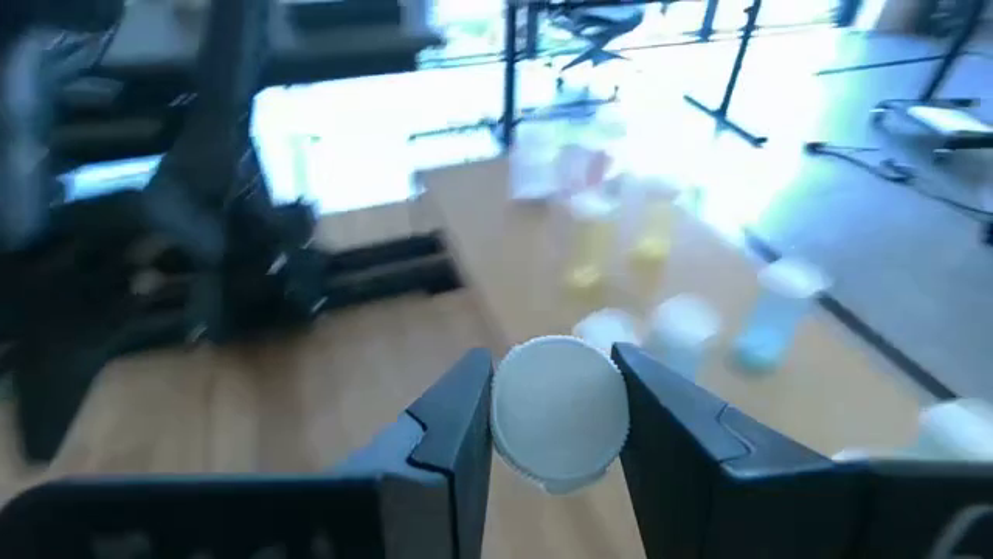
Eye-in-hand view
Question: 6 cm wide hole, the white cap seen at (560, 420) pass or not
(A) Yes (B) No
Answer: A

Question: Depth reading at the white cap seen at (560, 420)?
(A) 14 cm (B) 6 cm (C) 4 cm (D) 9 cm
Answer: D

